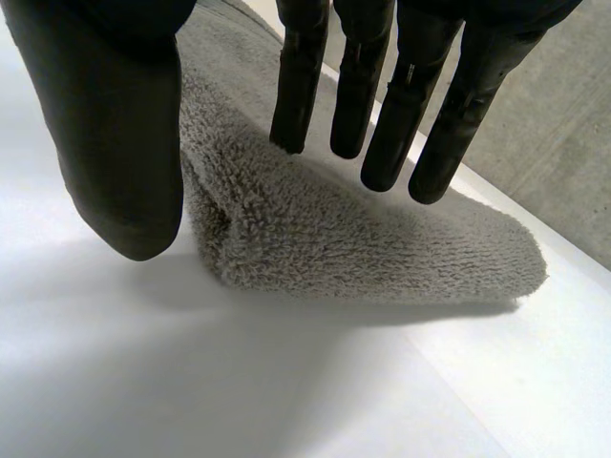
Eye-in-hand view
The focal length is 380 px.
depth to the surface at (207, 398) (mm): 174
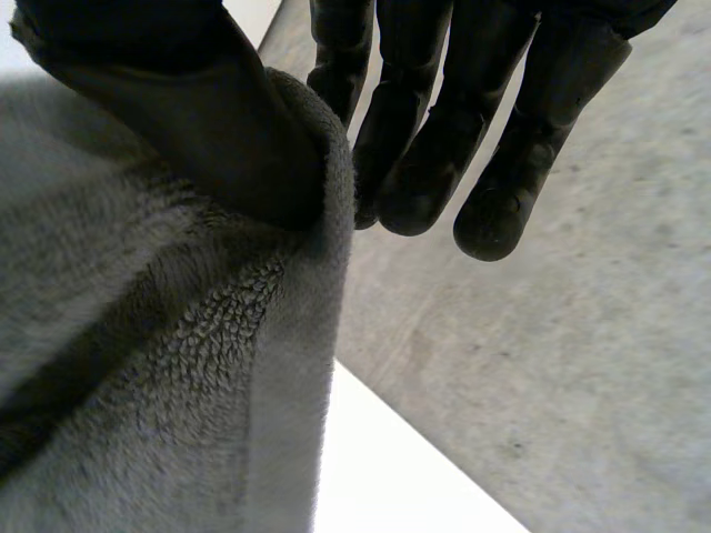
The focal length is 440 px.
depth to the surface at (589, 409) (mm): 537
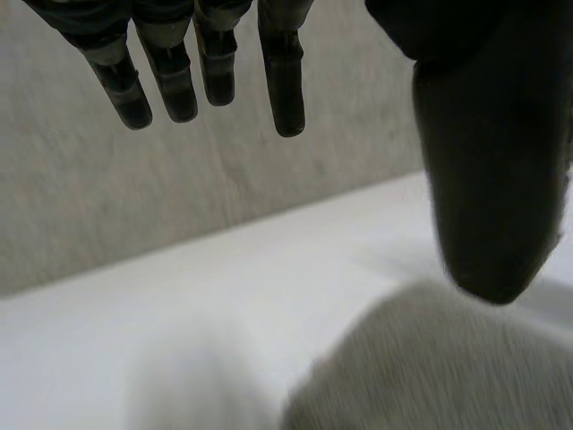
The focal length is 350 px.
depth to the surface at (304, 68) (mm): 689
